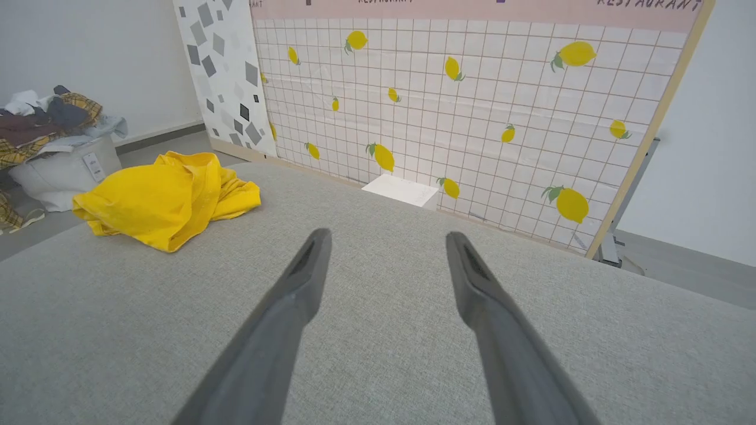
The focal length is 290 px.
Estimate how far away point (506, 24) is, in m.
0.678
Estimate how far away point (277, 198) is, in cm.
46.2
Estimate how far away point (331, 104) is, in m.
1.061
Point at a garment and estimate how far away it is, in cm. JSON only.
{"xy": [162, 201], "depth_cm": 35.7}
